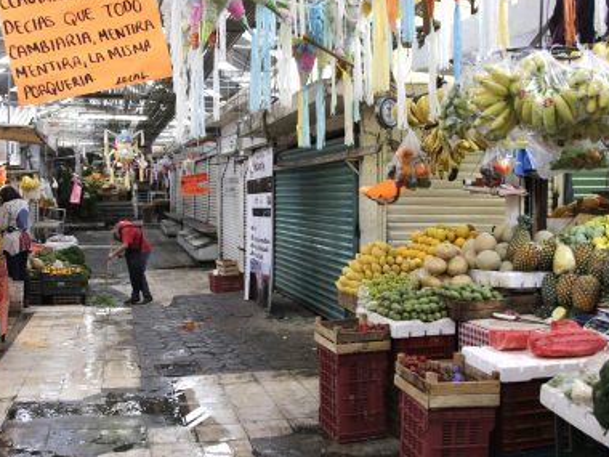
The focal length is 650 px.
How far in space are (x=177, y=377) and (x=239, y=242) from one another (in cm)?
905

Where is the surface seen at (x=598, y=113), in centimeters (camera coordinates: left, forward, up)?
(-174, 395, 69)

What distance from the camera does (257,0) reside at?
16.1 ft

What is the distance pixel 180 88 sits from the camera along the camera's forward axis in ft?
16.4

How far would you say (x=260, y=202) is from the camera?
490 inches

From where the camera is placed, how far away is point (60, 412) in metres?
6.56

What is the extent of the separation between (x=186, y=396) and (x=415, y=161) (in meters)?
3.55

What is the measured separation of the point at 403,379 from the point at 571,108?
83.4 inches

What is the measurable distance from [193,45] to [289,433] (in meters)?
3.59

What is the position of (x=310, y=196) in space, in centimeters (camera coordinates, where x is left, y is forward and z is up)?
(-9, 1204, 60)

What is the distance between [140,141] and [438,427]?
31465mm

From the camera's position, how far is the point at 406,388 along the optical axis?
458 centimetres

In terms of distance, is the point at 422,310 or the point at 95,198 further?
the point at 95,198

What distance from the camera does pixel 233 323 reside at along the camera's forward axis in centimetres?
1131

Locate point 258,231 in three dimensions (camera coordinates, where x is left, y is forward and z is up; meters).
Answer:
(0.89, 12.49, -0.06)

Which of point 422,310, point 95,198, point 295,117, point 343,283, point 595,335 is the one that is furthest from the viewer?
point 95,198

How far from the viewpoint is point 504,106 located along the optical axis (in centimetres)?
427

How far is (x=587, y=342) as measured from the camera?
4363mm

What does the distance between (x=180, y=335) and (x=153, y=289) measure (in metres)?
5.48

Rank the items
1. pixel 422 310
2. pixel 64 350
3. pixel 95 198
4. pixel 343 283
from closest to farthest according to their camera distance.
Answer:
pixel 422 310 < pixel 343 283 < pixel 64 350 < pixel 95 198

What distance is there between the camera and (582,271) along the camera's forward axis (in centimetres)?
559

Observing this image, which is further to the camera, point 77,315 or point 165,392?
point 77,315

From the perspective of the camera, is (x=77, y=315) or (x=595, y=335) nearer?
(x=595, y=335)
